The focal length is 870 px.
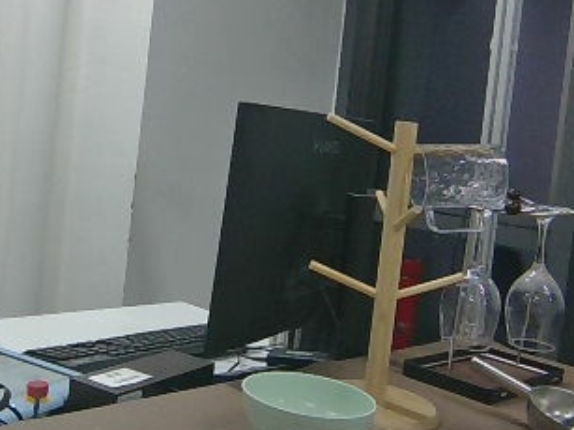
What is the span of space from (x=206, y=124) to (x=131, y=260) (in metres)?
0.506

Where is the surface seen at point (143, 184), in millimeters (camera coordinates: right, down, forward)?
(-431, -92, 2585)

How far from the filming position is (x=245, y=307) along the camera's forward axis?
1.154 m

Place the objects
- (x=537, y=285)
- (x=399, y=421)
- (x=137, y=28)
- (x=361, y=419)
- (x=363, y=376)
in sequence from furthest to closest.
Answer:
(x=137, y=28)
(x=537, y=285)
(x=363, y=376)
(x=399, y=421)
(x=361, y=419)

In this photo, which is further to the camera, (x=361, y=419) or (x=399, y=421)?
(x=399, y=421)

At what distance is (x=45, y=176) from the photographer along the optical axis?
2.735 meters

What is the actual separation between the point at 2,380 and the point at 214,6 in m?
1.771

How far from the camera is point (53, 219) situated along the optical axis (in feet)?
9.080

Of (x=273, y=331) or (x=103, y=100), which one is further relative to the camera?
(x=103, y=100)

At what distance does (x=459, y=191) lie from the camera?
3.406 feet

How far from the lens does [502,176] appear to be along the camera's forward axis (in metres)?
1.036

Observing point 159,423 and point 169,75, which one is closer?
point 159,423

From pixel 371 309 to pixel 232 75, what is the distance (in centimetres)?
161.2

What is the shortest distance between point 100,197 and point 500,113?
1500 millimetres

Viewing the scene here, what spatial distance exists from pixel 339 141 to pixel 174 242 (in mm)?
1456

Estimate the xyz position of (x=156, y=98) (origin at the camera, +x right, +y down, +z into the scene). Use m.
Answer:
(-0.391, -0.351, 2.574)

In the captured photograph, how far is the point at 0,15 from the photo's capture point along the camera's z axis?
2.802 m

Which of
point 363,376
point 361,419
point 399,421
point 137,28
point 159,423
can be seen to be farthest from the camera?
point 137,28

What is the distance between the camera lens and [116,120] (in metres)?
2.597

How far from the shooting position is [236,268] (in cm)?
111.4

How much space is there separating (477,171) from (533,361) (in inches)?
17.20

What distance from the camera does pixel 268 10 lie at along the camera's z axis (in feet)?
9.574

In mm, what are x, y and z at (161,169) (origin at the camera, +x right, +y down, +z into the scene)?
(-382, -140, 2639)
